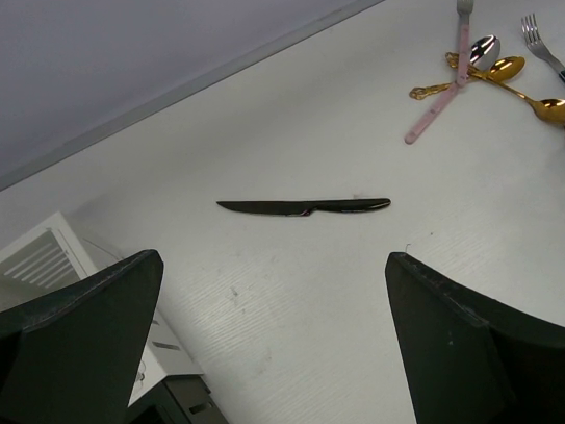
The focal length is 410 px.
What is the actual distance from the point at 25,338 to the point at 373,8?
0.674 metres

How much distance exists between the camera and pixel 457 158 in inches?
20.68

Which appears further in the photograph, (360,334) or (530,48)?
(530,48)

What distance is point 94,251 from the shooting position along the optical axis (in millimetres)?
396

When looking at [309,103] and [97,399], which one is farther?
[309,103]

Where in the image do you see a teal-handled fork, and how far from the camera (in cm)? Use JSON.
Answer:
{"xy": [557, 61], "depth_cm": 57.0}

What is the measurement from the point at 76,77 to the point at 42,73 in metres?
0.039

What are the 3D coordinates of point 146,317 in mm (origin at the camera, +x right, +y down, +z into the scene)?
(-46, 35, 136)

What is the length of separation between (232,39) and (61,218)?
352 millimetres

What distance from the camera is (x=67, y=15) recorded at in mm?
436

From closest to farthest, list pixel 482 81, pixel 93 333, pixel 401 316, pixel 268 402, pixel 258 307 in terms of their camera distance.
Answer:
pixel 93 333 → pixel 401 316 → pixel 268 402 → pixel 258 307 → pixel 482 81

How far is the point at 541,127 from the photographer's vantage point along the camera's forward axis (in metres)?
0.536

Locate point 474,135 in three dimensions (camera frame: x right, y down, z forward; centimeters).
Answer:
(25.7, -10.1, 53.6)

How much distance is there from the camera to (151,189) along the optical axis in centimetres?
53.2

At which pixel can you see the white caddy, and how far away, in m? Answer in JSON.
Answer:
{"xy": [31, 270], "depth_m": 0.396}

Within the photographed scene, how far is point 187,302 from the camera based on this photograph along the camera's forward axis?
1.557ft

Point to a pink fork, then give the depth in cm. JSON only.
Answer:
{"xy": [464, 45], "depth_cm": 57.7}

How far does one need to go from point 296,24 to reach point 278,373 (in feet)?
1.623

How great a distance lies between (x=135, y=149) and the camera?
55.4 centimetres

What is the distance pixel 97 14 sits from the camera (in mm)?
452
